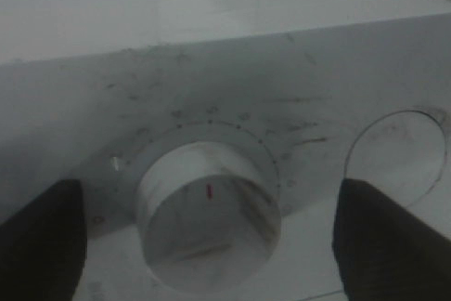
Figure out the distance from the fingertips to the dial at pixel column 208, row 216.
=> Around 0.005 m
